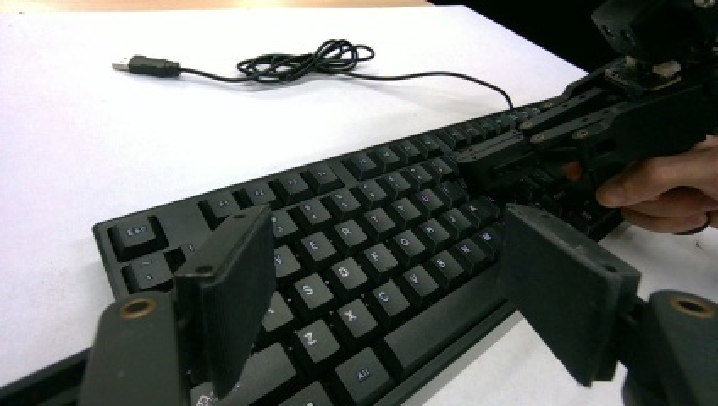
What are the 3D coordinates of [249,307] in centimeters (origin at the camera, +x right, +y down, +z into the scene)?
(-2.4, 2.3, 8.2)

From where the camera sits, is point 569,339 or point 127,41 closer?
point 569,339

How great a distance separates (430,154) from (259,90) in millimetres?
148

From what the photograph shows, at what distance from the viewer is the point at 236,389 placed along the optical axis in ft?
0.407

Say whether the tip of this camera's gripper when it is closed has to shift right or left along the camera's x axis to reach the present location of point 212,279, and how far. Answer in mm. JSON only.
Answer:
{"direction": "left", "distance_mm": 36}

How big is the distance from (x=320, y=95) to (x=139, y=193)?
166mm

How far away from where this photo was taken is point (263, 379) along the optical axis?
0.128 m

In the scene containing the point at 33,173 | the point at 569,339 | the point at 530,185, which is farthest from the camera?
the point at 530,185

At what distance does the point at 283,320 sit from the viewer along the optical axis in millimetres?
144

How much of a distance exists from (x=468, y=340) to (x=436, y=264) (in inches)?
1.47

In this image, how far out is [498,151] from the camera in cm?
21.4

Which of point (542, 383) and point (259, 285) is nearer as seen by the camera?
point (259, 285)

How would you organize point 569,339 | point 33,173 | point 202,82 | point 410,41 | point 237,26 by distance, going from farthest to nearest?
point 410,41
point 237,26
point 202,82
point 33,173
point 569,339

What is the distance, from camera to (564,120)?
21.4cm

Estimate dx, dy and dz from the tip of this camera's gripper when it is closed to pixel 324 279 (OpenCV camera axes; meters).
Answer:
(-0.025, 0.027, 0.053)

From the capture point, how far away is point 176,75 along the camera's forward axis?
280mm

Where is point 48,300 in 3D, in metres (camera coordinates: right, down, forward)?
(-0.127, 0.040, 0.149)

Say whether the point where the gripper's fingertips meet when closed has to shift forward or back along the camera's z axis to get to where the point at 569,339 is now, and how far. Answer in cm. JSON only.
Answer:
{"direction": "back", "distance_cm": 4.0}

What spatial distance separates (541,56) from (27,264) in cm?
58.6

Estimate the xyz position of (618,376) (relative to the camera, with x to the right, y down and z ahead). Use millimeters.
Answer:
(129, 86, 180)

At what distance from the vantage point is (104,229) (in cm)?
15.6

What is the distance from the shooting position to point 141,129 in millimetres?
233

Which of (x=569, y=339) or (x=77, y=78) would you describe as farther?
(x=77, y=78)

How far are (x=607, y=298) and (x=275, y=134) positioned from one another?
23.0 cm

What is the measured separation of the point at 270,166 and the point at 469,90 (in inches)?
9.65

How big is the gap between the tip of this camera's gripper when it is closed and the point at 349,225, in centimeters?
7.3

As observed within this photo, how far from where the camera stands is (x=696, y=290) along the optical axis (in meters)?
0.242
